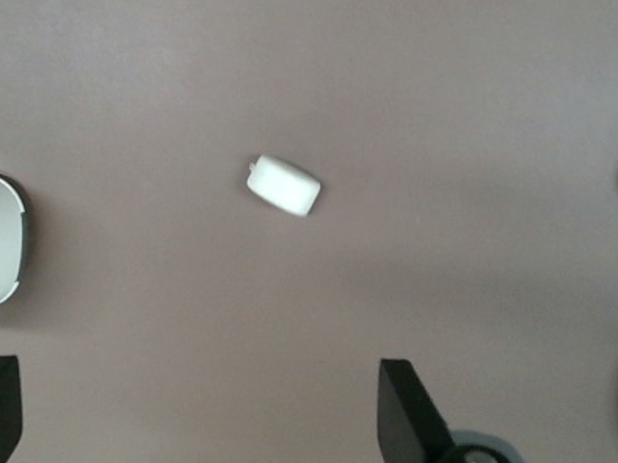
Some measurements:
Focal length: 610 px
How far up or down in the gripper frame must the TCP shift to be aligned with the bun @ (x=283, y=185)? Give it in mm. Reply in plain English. According to the wrist camera, the bun @ (x=283, y=185) sits relative to the claw's center line at 9 mm up.
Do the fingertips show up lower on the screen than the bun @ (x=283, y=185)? Yes.
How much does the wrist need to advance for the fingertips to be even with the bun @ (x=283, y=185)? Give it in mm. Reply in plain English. In the gripper's forward direction, the gap from the tips to the bun @ (x=283, y=185) measures 390 mm.
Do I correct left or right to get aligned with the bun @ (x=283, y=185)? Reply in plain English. The bun @ (x=283, y=185) lies to the gripper's right.
